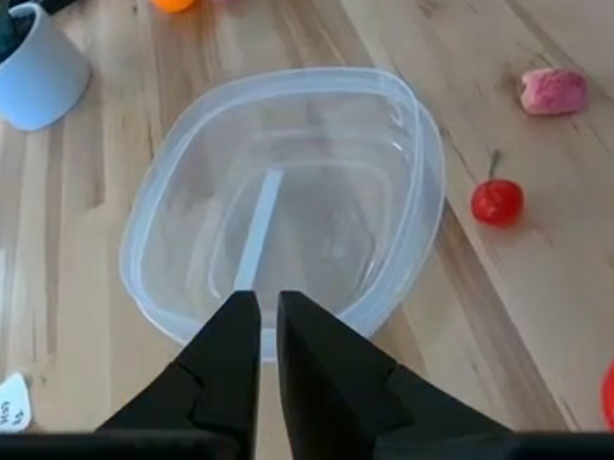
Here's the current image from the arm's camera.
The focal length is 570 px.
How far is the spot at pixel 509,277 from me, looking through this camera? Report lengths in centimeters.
27.9 centimeters
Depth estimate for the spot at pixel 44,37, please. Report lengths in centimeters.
46.1 centimeters
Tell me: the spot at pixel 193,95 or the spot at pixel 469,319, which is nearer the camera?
the spot at pixel 469,319
